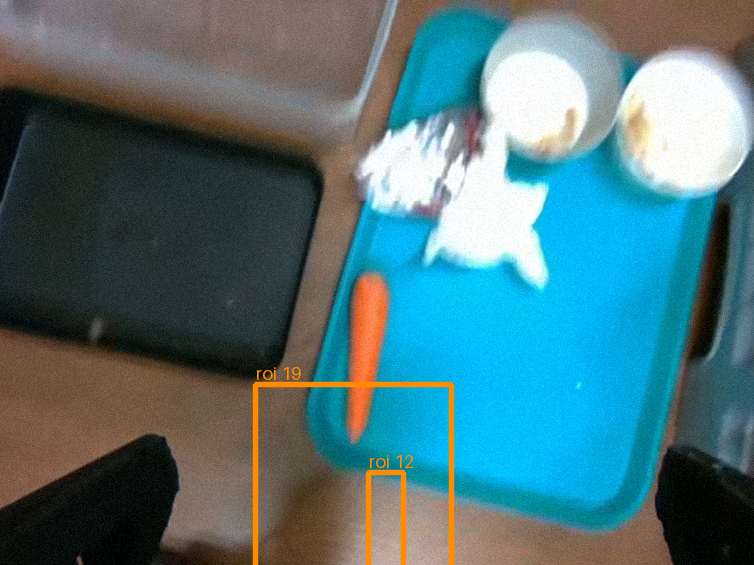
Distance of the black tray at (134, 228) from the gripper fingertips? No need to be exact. 411 mm.
